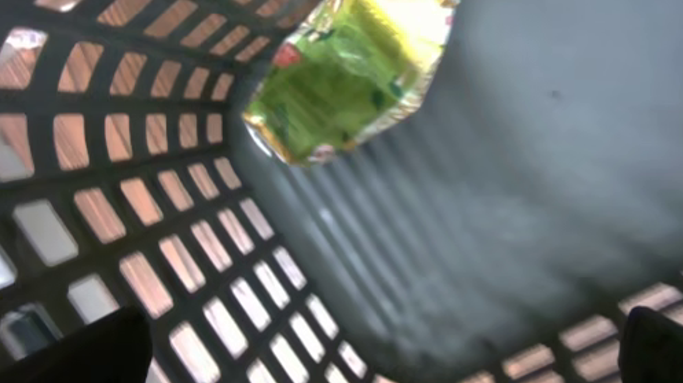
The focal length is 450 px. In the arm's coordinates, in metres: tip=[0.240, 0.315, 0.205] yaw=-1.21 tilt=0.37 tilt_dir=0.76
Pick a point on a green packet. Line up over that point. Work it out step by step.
Green packet: at (344, 85)
Spot straight below the gripper: (421, 195)
Error right in the image: about -0.039 m
Error up in the image: about 0.063 m
Image right, in the arm's axes = (cos(yaw), sin(yaw)) = (cos(-1.21), sin(-1.21)) = (0.353, -0.936)
Image up, in the arm's axes = (-sin(yaw), cos(yaw)) = (0.936, 0.353)
Move = error right * image right + error up * image up = -0.039 * (0.353, -0.936) + 0.063 * (0.936, 0.353) = (0.045, 0.059) m
New position = tip + move = (0.240, 0.315) + (0.045, 0.059) = (0.285, 0.374) m
Distance to move = sqrt(0.045^2 + 0.059^2) = 0.074 m
Lined up before the move (within 0.02 m)? 0.074 >= 0.02, so no
